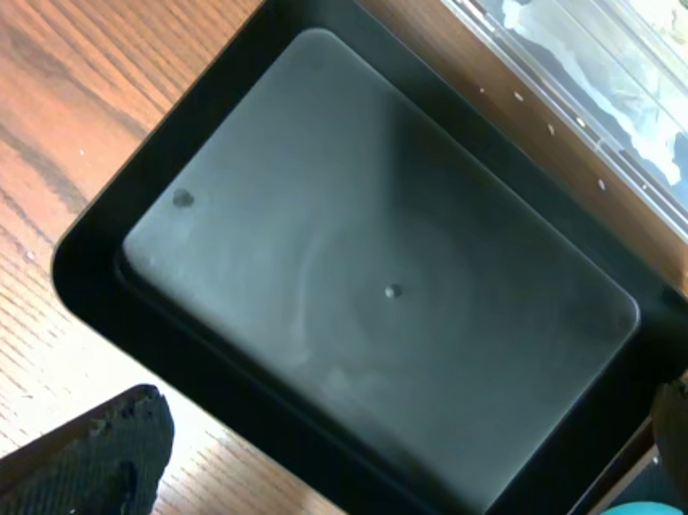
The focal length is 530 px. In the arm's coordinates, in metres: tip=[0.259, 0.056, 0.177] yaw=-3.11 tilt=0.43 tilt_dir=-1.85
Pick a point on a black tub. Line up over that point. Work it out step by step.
Black tub: pixel (327, 255)
Where the gripper would land: (357, 271)
Offset right in the image ≈ -0.015 m
Offset up in the image ≈ 0.008 m
Image right, in the arm's axes = (cos(yaw), sin(yaw)) = (cos(-3.11), sin(-3.11)) = (-1.000, -0.032)
Image up, in the arm's axes = (-sin(yaw), cos(yaw)) = (0.032, -1.000)
Move = offset right * image right + offset up * image up = -0.015 * (-1.000, -0.032) + 0.008 * (0.032, -1.000) = (0.015, -0.008) m
Target = tip + move = (0.259, 0.056) + (0.015, -0.008) = (0.274, 0.048) m
Distance to move = sqrt(0.015^2 + (-0.008)^2) = 0.017 m
Lined up to begin with (within 0.02 m)? 0.017 < 0.02, so yes
